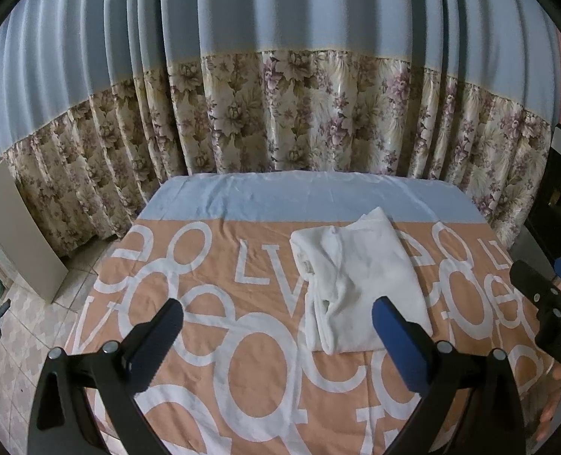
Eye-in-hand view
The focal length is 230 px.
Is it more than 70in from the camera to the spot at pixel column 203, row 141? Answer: nope
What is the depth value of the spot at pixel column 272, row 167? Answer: about 91.3cm
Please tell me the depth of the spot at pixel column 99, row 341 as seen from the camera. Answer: about 27.0cm
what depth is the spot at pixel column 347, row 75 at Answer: about 59.7cm
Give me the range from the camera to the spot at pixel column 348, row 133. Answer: about 73.3cm
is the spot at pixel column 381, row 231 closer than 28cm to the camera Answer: nope
